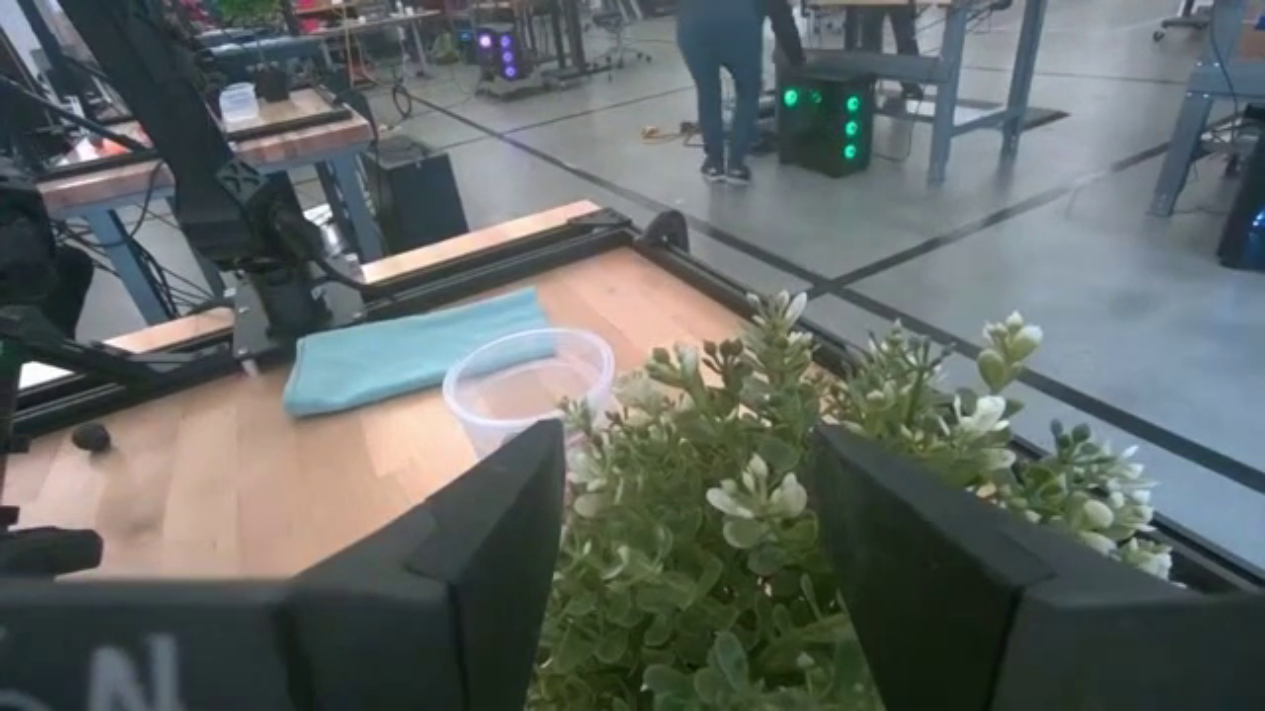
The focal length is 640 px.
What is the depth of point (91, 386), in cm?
57.1
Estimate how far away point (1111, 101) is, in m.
3.661
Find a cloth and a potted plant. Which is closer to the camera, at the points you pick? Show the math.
Cloth: pixel (362, 364), depth ≈ 56.1 cm
Potted plant: pixel (696, 619), depth ≈ 12.5 cm
Depths: 12.5 < 56.1
Closer to the camera: potted plant
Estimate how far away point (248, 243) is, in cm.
55.9
